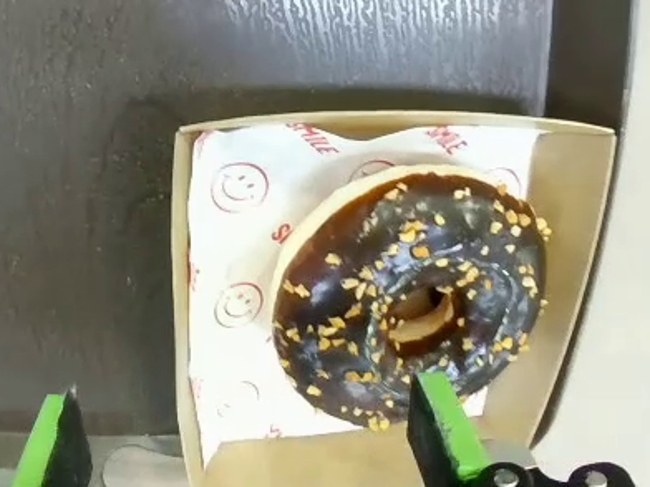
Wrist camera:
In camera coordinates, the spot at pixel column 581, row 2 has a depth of 17.8 centimetres.
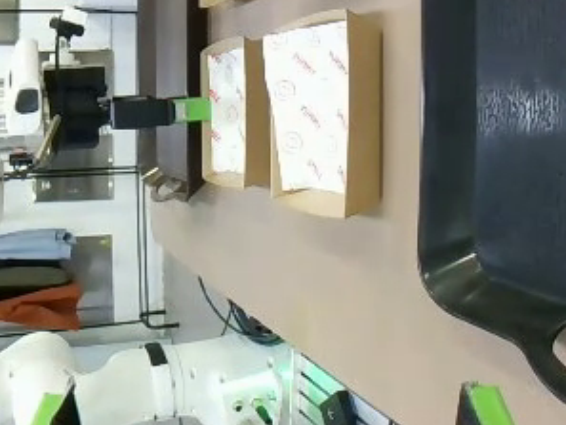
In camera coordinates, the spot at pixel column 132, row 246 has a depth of 423.2 centimetres.
